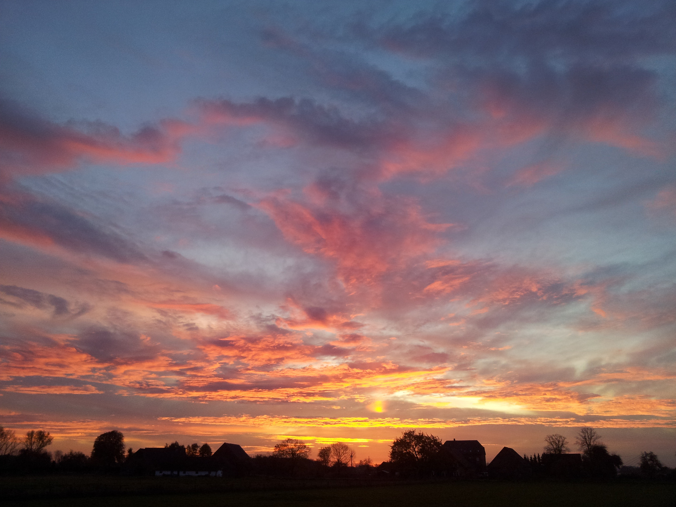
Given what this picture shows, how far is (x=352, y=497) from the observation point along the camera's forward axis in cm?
5097

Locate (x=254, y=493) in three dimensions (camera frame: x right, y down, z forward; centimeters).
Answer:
(-1080, 3096, 5522)

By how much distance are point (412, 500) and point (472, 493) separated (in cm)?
1753

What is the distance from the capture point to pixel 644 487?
77.3 m

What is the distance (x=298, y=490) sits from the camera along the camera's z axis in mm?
63469

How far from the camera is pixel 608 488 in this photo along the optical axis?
2906 inches

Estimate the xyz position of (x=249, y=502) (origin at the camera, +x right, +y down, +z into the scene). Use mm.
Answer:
(-8833, 24860, 42750)

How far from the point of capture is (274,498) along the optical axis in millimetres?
48094

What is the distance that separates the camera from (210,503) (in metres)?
40.4

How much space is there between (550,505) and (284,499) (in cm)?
2768

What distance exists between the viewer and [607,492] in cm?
6281

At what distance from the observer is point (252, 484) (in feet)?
228

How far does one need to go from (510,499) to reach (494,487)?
3186 cm

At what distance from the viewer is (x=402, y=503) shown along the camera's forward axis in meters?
43.7

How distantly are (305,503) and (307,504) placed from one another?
0.69 m

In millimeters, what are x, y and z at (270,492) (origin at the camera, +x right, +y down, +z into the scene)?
(-9059, 32166, 57594)
